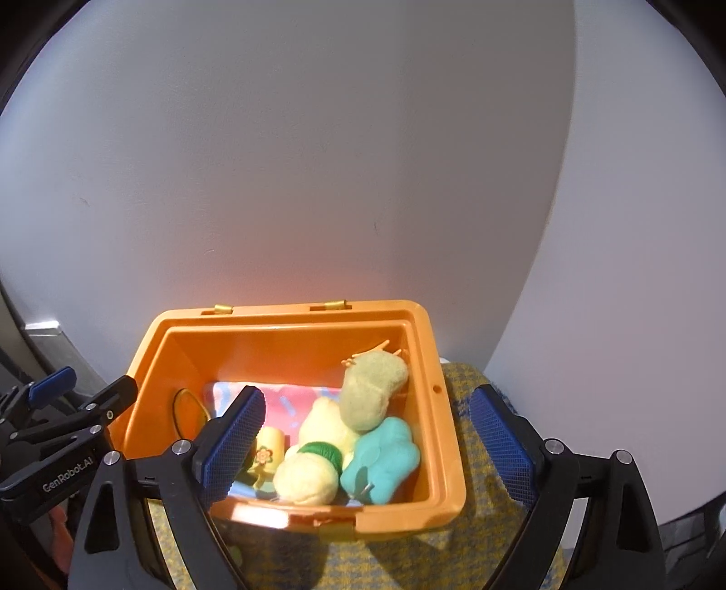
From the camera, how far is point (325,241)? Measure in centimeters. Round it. 29 centimeters
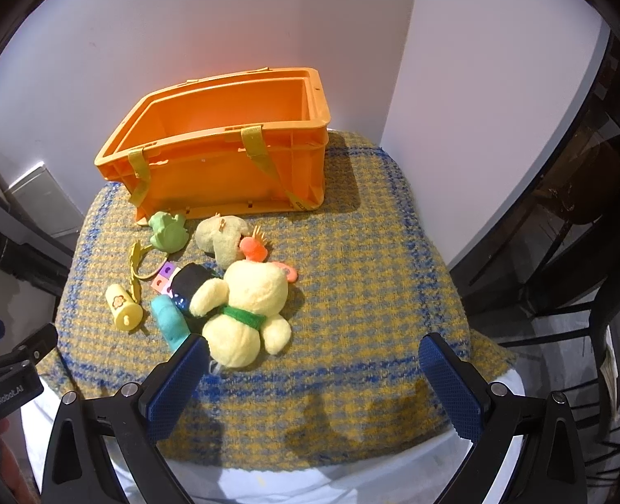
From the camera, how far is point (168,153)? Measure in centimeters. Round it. 22 centimeters
